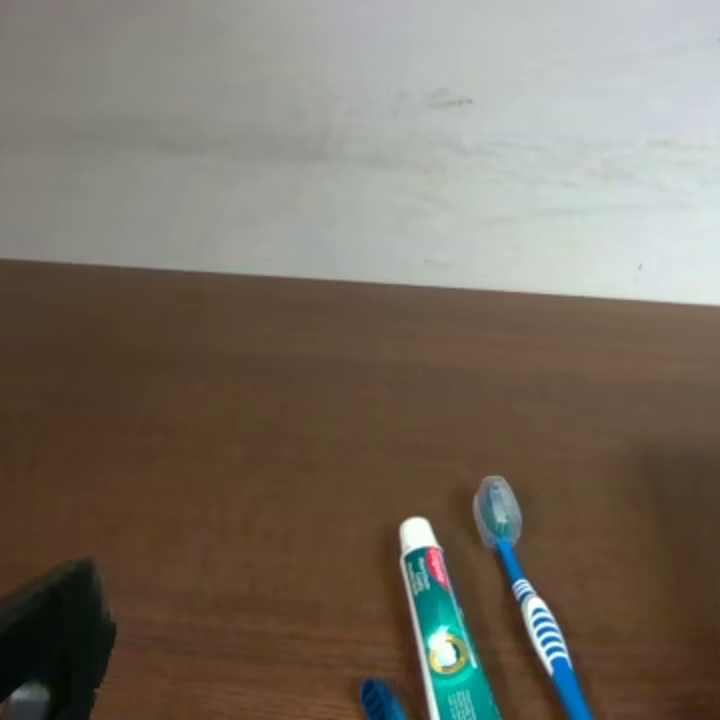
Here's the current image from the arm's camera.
The approach depth from the fingertips to the toothbrush near (497, 511) is about nineteen centimetres.
The straight-line distance between the gripper tips and the white cap near (417, 537) is twenty-two centimetres.
The horizontal offset in the image from the tool tip to the toothbrush near (497, 511) is four centimetres right.
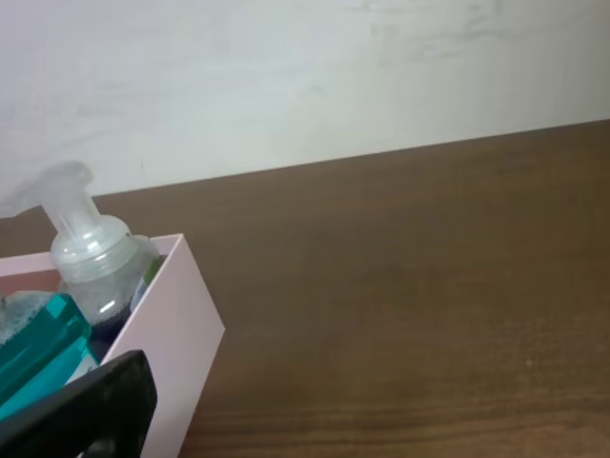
The approach depth from the fingertips to the blue bottle near (2, 367) is about seven centimetres.
The horizontal offset in the image from the tool tip to the blue bottle near (2, 367) is fifteen centimetres left.
